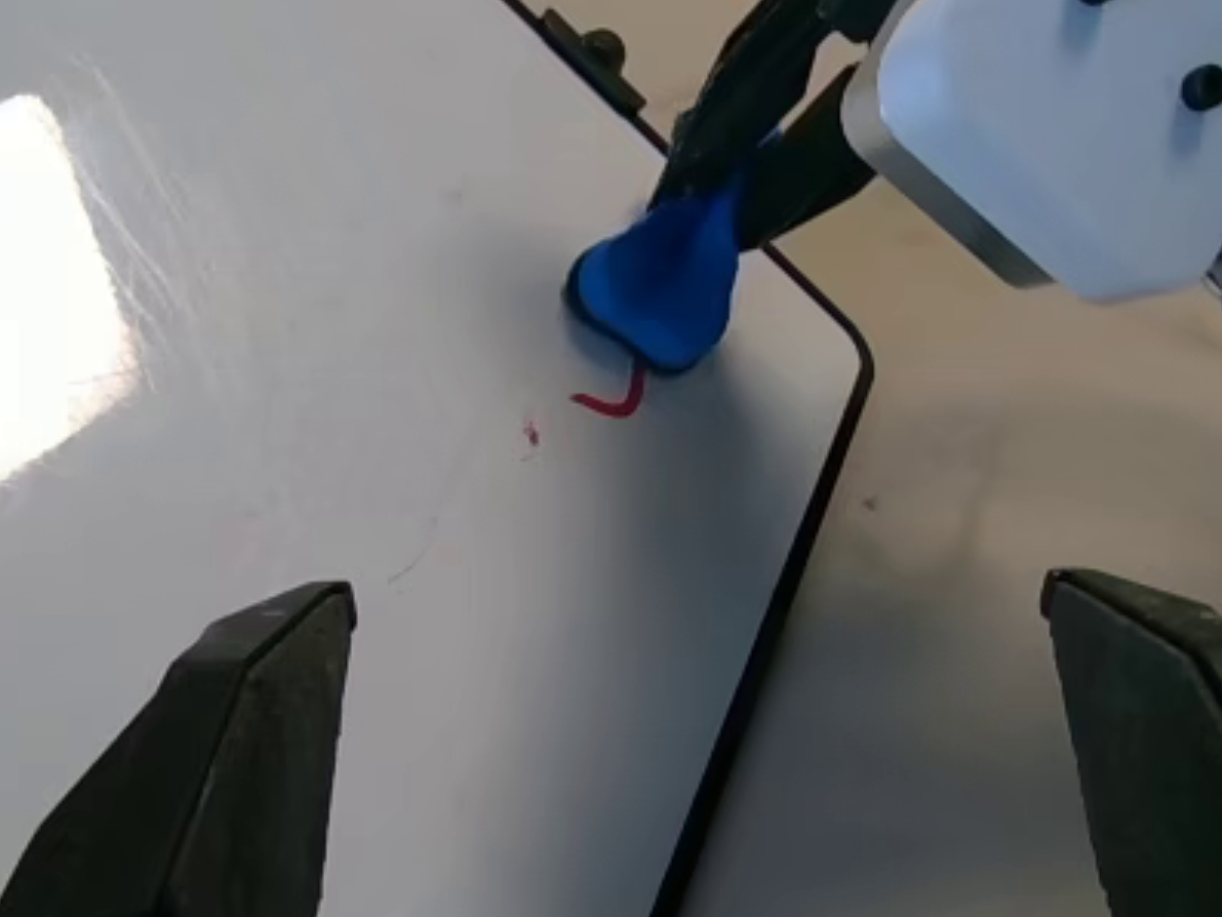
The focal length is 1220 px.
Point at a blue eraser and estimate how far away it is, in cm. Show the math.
Location: (654, 287)
Opposite edges: (642, 218), (719, 340)
Span in pixels = sqrt((719 - 642)^2 + (340 - 218)^2) = 144 px
True span: about 3.2 cm
Depth = focal length * true span / span in pixels = 1220 * 3.2 / 144 = 27.1 cm
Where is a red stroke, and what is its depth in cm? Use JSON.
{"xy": [626, 404], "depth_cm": 25.7}
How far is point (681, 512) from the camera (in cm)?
25.4
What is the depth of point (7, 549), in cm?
16.3
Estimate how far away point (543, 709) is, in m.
0.208
